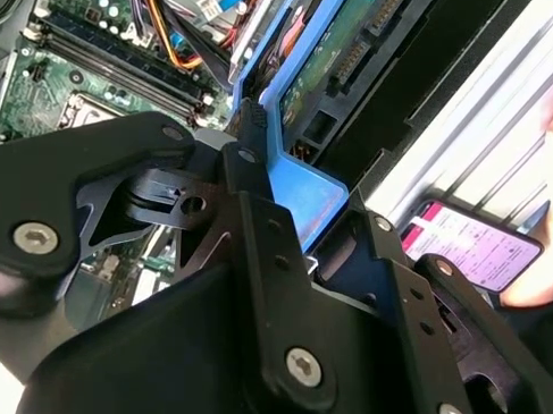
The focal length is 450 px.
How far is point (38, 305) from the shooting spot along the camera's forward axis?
0.064m

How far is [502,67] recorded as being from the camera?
39.9 cm

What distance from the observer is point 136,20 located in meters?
0.302

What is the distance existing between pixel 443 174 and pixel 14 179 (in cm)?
44.0

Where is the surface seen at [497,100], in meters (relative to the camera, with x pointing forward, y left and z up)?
(0.416, -0.204, 0.099)

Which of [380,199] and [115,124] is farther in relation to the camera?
[380,199]

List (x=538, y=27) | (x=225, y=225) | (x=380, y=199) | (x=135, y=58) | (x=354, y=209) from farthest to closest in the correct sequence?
(x=380, y=199), (x=538, y=27), (x=135, y=58), (x=354, y=209), (x=225, y=225)

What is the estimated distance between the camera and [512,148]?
443mm

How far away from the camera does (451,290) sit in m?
0.114

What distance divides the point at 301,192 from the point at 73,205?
7.0 centimetres

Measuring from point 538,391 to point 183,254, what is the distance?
7.9cm

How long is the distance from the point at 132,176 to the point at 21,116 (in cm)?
35.5

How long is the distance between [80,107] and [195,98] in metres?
0.105

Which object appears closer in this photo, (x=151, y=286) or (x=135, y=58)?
(x=135, y=58)

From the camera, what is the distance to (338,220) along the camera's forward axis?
0.134m

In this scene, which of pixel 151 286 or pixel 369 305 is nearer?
pixel 369 305

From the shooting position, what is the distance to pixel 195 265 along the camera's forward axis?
0.102 metres

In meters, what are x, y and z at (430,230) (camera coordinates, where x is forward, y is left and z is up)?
(0.478, -0.161, -0.024)

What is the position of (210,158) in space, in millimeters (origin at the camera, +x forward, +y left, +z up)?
(115, 17, 13)

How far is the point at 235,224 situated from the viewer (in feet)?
0.292

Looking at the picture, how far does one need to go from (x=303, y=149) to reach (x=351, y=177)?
1.8 centimetres

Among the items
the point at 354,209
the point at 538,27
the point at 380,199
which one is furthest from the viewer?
the point at 380,199

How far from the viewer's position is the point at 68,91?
37.5 cm
